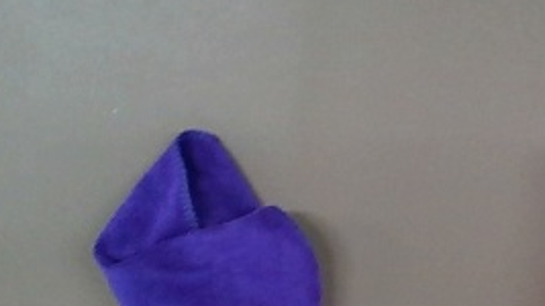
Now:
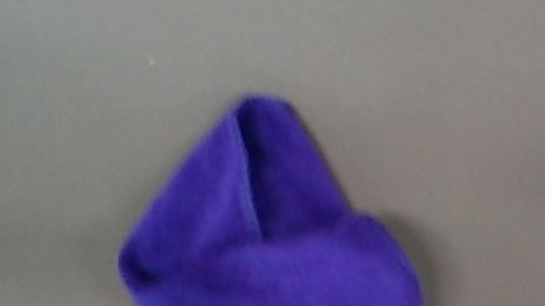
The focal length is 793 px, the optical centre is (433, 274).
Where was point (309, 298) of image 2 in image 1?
[234, 270]
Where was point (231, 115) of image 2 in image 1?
[174, 144]
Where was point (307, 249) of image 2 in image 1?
[231, 232]
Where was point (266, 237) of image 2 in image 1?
[201, 227]
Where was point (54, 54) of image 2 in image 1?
[44, 110]
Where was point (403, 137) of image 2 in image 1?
[298, 155]
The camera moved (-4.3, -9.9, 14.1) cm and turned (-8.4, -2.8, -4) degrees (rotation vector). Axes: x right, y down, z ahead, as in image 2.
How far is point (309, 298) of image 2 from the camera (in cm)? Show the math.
Same point in image 1: (234, 270)
Lens distortion: small
Corrected for the turn = (234, 270) rotated by (8.4, 2.8, 4) degrees = (277, 141)
Disparity in y = 141 - 298 = -157 px
Pixels from centre = 141 - 274 = -133 px
Depth = (focal length × move down - pixels from centre × move ahead) / disparity = (793 × (-9.9) - (-133) × 14.1) / (-157) = (-7850.7 - (-1875.3)) / (-157) = -5975.4 / (-157) = 38.1 cm
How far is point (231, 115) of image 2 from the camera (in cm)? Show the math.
Same point in image 1: (174, 144)
Lens distortion: small
Corrected for the turn = (174, 144) rotated by (8.4, 2.8, 4) degrees = (221, 7)
Disparity in y = 7 - 115 = -108 px
Pixels from centre = 7 - 274 = -267 px
Depth = (focal length × move down - pixels from centre × move ahead) / disparity = (793 × (-9.9) - (-267) × 14.1) / (-108) = (-7850.7 - (-3764.7)) / (-108) = -4086 / (-108) = 37.8 cm
